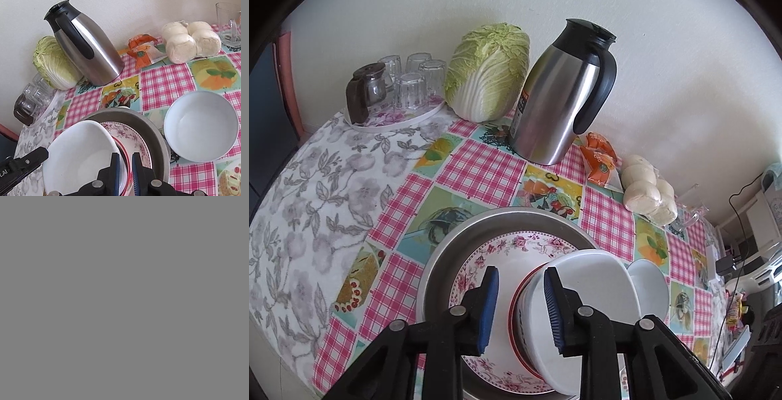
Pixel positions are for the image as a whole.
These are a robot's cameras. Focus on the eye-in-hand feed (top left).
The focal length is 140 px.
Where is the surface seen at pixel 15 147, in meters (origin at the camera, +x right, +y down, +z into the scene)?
(-1.126, 0.472, 1.116)

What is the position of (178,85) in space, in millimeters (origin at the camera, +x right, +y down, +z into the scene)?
(128, -31, 293)

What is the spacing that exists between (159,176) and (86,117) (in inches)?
7.33

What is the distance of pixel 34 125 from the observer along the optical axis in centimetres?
50.6

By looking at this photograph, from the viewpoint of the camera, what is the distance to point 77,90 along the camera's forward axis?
1.603 ft

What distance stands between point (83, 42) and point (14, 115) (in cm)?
43.9

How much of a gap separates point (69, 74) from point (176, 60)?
12.97 inches

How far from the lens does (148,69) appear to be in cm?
36.9

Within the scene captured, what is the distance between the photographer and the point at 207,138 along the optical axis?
0.178 metres

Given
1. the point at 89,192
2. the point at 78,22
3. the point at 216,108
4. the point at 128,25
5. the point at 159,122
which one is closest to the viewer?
the point at 89,192

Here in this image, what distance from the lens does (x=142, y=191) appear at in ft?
0.208

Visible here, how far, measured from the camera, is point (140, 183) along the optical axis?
0.070 meters

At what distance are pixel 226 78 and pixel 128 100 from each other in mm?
238

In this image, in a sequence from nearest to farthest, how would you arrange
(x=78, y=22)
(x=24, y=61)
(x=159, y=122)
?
(x=159, y=122), (x=78, y=22), (x=24, y=61)

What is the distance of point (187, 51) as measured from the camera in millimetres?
294

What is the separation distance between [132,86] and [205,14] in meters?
0.414

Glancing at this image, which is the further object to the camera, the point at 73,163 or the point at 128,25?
the point at 128,25

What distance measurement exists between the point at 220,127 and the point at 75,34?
31.7 centimetres

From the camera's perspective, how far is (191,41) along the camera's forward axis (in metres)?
0.274

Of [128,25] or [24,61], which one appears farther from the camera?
[24,61]

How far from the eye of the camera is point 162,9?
1.344ft

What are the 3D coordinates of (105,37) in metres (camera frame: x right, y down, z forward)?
(-0.042, -0.174, 0.371)

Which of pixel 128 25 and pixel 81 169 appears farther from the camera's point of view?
pixel 128 25
